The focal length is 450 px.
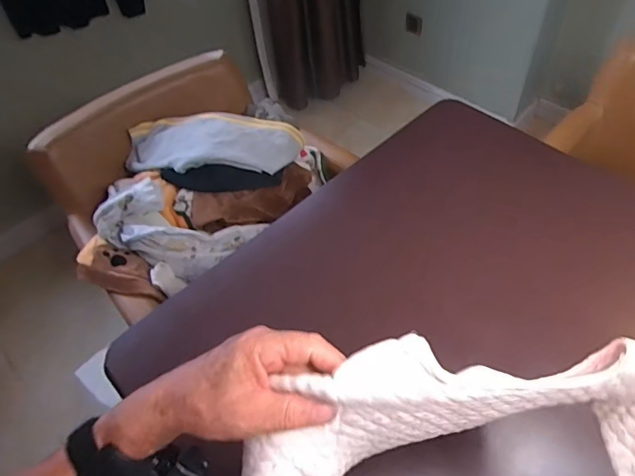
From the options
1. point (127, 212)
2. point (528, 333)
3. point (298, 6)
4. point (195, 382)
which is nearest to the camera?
point (195, 382)

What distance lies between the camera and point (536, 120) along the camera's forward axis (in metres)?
2.23

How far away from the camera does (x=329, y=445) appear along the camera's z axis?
0.37 meters

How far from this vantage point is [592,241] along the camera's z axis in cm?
96.5

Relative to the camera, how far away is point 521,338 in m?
0.97

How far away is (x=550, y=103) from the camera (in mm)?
2165

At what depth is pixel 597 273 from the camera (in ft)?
3.10

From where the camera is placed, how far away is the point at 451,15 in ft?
7.26

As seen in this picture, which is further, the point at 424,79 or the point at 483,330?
the point at 424,79

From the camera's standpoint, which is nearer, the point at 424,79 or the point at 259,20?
the point at 259,20

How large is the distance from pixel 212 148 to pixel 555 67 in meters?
1.77

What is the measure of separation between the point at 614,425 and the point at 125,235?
40.13 inches

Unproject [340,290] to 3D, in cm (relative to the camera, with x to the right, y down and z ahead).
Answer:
(5.5, 12.1, 103.8)

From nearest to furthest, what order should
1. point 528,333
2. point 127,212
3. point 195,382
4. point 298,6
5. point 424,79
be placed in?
point 195,382 < point 528,333 < point 127,212 < point 298,6 < point 424,79

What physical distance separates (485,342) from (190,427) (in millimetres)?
820

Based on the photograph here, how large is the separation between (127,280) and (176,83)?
55.6cm

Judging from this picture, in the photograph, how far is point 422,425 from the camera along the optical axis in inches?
15.49

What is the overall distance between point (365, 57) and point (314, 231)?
1.82m

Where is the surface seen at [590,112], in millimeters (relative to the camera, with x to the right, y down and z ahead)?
(804, -370, 1255)

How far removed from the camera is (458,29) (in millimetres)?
2226

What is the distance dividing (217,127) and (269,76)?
1397 millimetres

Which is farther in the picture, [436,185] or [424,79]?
[424,79]

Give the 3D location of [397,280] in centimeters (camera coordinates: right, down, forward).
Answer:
(19.1, 9.9, 105.0)
